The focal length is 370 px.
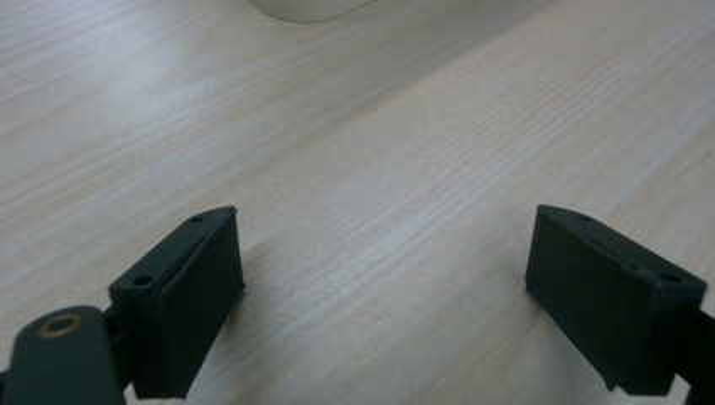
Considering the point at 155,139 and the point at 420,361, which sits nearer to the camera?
the point at 420,361

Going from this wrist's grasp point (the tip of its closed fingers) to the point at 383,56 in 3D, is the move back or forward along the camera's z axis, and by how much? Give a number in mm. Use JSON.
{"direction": "forward", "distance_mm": 36}

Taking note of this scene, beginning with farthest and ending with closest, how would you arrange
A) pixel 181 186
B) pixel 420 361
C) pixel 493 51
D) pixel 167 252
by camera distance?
pixel 493 51 > pixel 181 186 > pixel 420 361 > pixel 167 252

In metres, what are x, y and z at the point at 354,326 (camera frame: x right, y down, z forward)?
(0.000, 0.033, 0.096)

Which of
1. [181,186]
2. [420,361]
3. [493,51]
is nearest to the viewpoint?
[420,361]

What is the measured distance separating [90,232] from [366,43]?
121 millimetres

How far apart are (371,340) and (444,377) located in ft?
0.066

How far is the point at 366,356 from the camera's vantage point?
93 millimetres

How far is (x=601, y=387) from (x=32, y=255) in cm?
15.7

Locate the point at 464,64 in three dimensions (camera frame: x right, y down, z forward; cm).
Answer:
(4.4, -5.5, 14.7)

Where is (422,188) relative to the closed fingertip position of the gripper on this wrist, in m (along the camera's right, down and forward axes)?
(0.011, -0.011, 0.005)

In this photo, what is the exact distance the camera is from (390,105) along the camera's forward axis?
0.444 ft

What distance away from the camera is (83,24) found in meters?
0.154

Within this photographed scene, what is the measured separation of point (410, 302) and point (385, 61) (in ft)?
0.317

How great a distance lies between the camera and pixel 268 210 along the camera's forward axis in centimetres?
11.3

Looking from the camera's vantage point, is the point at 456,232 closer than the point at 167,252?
No

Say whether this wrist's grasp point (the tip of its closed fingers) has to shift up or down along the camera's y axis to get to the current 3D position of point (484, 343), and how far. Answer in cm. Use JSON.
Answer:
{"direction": "down", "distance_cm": 3.0}

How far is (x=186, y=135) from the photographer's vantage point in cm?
12.6

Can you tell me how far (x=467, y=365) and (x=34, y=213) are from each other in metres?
0.133

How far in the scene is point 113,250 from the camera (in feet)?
0.344

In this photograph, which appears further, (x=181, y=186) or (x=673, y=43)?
(x=673, y=43)

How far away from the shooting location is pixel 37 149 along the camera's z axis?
0.122 metres

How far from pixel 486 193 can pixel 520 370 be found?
0.052 meters

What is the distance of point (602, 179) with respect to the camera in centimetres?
12.1

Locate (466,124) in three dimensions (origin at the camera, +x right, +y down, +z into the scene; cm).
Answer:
(4.0, -2.8, 13.2)

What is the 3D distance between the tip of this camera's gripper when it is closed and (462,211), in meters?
0.023

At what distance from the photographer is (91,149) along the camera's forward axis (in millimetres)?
123
